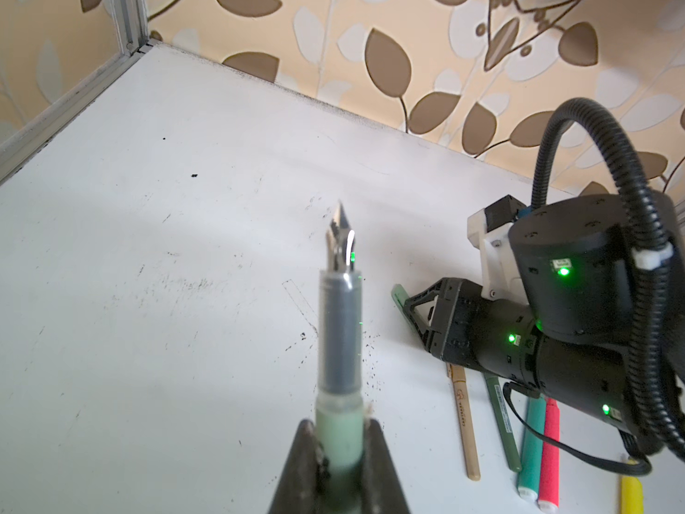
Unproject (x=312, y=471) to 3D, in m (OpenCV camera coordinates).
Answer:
(-0.007, 0.047, 0.072)

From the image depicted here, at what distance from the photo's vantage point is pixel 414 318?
1.133 feet

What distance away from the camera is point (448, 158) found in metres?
0.60

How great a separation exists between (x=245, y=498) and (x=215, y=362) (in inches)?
3.84

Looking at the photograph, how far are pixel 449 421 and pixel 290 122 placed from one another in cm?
45.0

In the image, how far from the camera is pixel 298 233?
0.37 m

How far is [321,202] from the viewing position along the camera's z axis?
1.374ft

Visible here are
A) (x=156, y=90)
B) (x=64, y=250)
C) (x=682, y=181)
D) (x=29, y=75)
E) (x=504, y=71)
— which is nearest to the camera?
(x=64, y=250)

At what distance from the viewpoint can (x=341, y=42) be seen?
20.88 inches

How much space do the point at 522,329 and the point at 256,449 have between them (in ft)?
0.73

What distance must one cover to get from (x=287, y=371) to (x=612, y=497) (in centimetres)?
34.4

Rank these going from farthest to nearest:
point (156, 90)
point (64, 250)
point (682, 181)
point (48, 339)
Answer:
point (682, 181) → point (156, 90) → point (64, 250) → point (48, 339)

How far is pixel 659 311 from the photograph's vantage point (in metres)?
0.14

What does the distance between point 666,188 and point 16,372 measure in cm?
108.3

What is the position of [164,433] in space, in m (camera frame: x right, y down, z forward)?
(-0.131, 0.121, 0.225)

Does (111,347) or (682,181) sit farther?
(682,181)

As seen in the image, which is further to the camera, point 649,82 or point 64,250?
point 649,82

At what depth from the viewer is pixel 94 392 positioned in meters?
0.23

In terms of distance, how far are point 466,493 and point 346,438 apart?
267 millimetres

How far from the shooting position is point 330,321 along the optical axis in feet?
0.24

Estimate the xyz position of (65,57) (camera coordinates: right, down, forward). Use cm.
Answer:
(-36.2, -24.3, 40.4)

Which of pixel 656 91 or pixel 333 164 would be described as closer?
pixel 333 164

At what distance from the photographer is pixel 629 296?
0.509ft
